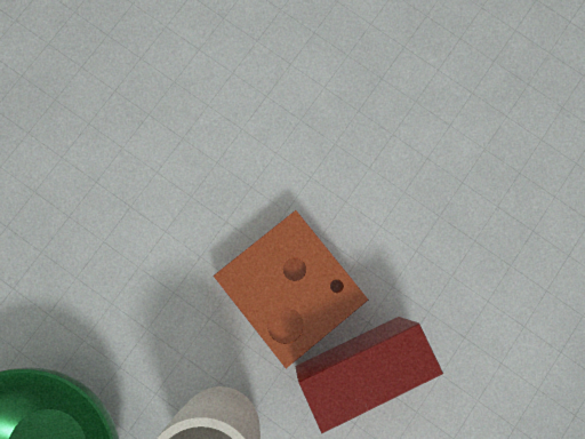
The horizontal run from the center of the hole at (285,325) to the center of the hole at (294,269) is 39mm.
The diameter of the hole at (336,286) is 10mm.
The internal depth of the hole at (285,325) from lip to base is 5mm.
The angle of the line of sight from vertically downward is 7 deg.
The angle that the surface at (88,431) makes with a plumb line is 63 deg.
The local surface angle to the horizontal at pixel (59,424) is 0 deg.
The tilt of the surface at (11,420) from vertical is 63 deg.
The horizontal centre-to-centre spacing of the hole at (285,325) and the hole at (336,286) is 45mm.
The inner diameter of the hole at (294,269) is 17mm.
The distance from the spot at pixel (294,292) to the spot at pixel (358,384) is 76mm.
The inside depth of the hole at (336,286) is 14mm.
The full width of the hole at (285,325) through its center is 25mm.
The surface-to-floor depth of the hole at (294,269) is 7mm.
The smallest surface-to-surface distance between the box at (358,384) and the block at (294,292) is 5mm.
